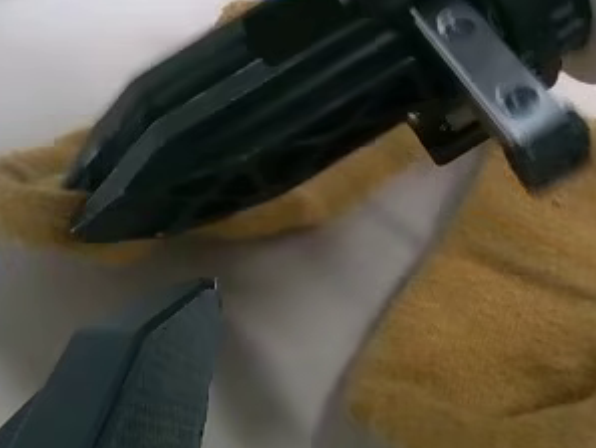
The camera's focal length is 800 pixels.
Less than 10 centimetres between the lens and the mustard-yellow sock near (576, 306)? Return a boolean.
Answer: false
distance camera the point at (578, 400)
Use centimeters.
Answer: 16.5 centimetres
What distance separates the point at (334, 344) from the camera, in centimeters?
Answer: 18.5 centimetres
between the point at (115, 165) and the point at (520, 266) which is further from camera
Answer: the point at (520, 266)
